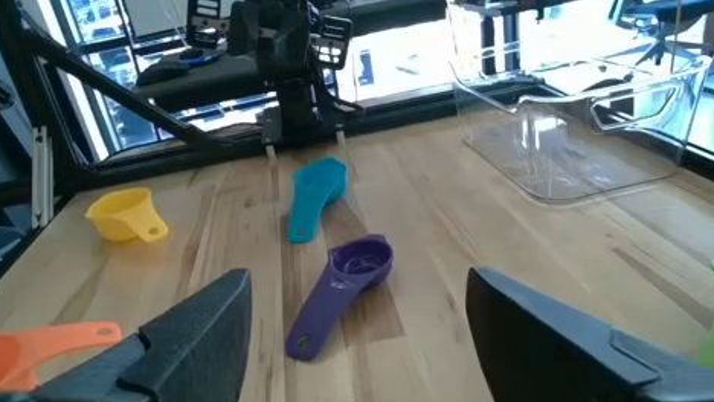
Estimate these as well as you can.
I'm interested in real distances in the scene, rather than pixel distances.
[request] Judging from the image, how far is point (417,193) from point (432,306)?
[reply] Around 20 cm, point to point.
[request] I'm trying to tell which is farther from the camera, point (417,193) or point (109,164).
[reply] That's point (109,164).
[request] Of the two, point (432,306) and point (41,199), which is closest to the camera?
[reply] Point (432,306).
